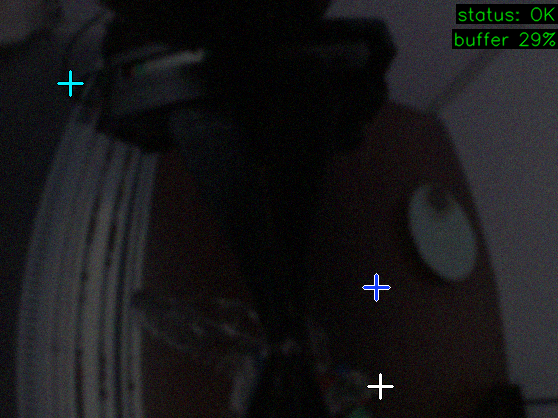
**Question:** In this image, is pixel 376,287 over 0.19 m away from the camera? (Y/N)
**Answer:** Y

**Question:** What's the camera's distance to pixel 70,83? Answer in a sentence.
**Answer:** The camera is 0.383 m from pixel 70,83.

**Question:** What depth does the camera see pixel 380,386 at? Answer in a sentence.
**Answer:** It's 0.360 m away.

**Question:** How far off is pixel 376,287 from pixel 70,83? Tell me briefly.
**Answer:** 0.606 m or so.

